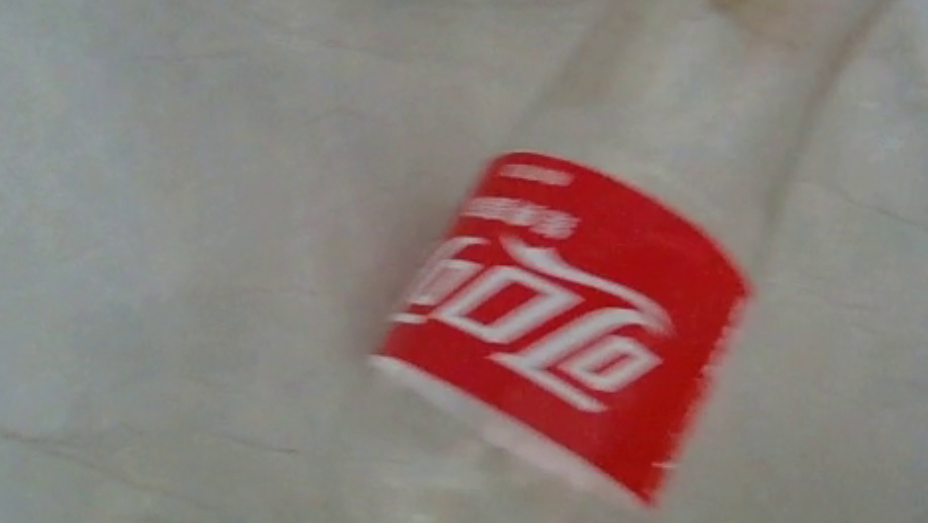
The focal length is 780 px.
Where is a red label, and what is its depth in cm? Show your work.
Pixel: (574, 308)
Edge pixels: (439, 247), (706, 390)
Size in the image = √((706 - 439)² + (390 - 247)²) = 303 px
True size ≈ 5.4 cm
Distance = focal length · true size / size in the image = 780 · 5.4 / 303 = 13.9 cm
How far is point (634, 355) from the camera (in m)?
0.13
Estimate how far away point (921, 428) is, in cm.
23.8
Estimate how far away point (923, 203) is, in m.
0.24
